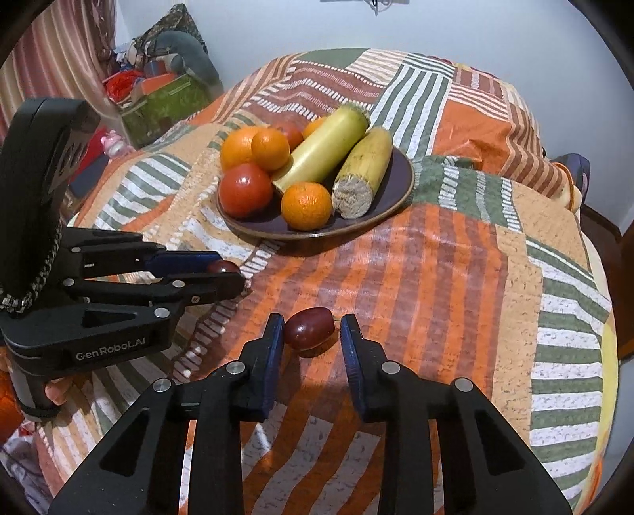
1. Measured from the camera, what are the coordinates of the pink toy along x right, y down, z forward? Please use cm.
(-71.5, -42.5, 61.4)
